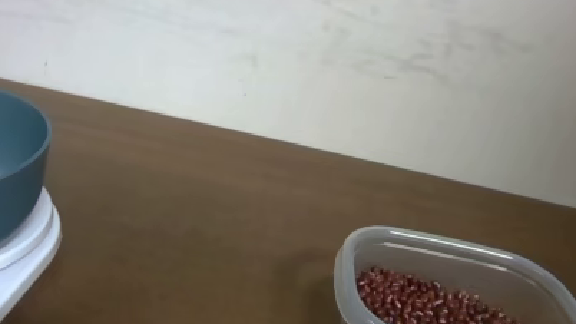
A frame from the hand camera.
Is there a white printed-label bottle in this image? No.
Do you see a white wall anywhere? Yes.
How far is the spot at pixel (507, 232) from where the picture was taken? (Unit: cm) 53.1
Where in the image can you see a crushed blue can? Not visible.
